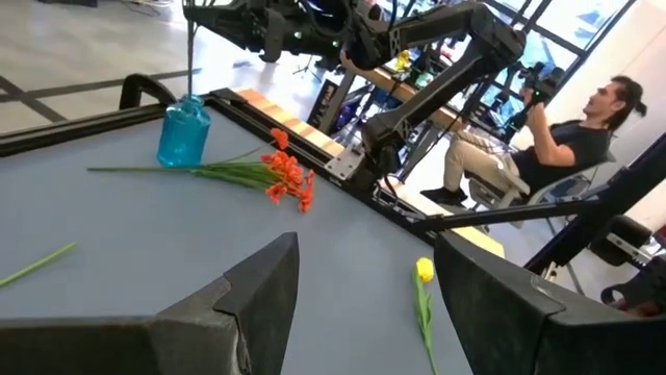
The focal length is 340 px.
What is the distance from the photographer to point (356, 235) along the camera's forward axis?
58.6 cm

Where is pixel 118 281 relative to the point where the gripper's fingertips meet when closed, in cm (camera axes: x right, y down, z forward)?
(-23.3, 7.4, 23.1)

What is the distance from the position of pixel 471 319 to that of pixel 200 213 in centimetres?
44.5

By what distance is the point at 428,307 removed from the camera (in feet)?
1.635

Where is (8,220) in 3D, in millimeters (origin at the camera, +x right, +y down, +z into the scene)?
(-334, 30, 340)

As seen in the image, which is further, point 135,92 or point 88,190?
point 135,92

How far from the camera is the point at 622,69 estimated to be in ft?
11.534

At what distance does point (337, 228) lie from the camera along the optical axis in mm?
578

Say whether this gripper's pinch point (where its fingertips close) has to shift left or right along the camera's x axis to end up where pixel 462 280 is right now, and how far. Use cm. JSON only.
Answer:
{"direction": "right", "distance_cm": 2.2}

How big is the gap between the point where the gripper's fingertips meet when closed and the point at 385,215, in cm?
57.3

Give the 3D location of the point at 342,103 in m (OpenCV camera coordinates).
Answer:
(0.040, -0.548, 2.127)

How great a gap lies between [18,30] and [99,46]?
0.434 metres

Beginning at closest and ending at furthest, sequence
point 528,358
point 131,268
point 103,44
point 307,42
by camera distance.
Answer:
point 528,358
point 131,268
point 307,42
point 103,44

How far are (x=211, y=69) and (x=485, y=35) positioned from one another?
300.5 centimetres

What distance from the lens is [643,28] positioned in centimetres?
339.6

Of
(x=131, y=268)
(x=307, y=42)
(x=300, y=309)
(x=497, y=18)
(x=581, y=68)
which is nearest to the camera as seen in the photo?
(x=131, y=268)

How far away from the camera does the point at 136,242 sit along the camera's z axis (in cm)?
38.8

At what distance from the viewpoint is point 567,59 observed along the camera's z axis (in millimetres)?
3622

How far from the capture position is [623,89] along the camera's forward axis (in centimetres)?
196.0

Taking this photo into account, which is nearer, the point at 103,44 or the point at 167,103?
the point at 167,103

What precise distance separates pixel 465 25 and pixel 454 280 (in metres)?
0.567

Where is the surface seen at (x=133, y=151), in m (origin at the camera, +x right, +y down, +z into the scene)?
(-0.307, -0.059, 0.506)

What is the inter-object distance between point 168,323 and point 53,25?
10.968ft

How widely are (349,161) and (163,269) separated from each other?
1.452ft

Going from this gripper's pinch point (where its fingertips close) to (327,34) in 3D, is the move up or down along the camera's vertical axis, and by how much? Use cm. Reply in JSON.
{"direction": "up", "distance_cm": 23.9}

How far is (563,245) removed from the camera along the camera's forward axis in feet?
1.925

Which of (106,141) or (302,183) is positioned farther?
(302,183)
